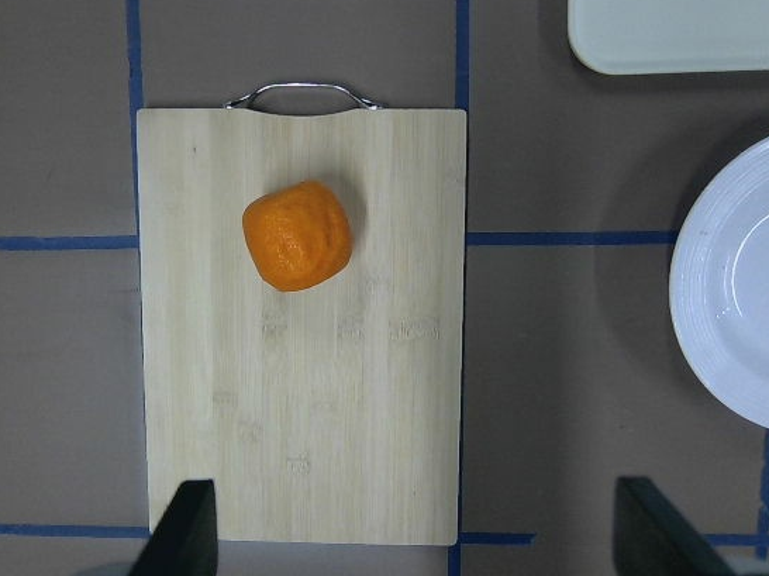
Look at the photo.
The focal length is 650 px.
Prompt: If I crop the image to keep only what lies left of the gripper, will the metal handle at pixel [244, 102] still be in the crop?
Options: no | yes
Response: yes

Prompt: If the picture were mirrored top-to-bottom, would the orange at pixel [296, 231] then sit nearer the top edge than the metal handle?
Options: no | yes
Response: yes

